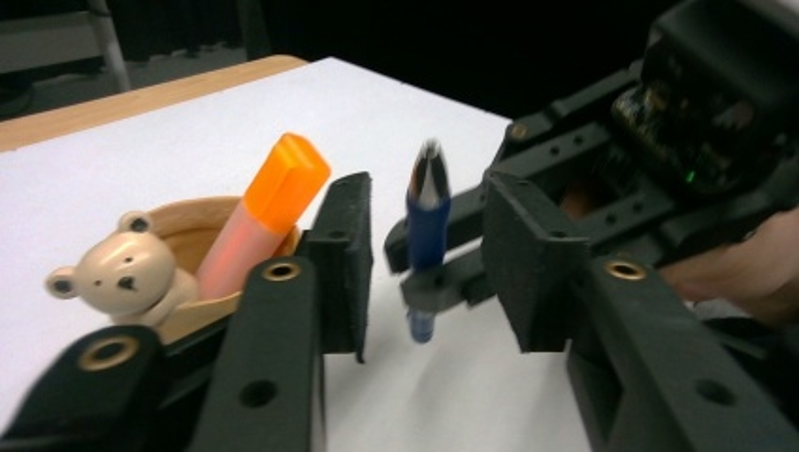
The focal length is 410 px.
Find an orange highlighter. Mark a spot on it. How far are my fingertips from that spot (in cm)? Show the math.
Where the fingertips would meet: at (435, 233), depth ~ 11.2 cm
Orange highlighter: at (293, 174), depth ~ 16.2 cm
Ahead = object depth - fingertip depth = 16.2 - 11.2 = 5.0 cm
Right of the fingertips ~ -5.2 cm
Down from the fingertips ~ -2.3 cm
Total distance = sqrt(ahead**2 + right**2 + down**2) = sqrt(5.0**2 + (-5.2)**2 + (-2.3)**2) = 7.6 cm
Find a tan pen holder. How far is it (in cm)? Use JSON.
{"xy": [189, 221], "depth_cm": 19.2}
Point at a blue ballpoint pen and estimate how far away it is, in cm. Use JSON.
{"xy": [424, 200], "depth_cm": 11.3}
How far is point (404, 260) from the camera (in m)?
0.145
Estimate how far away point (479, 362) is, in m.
0.233
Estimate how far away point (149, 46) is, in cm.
204.1
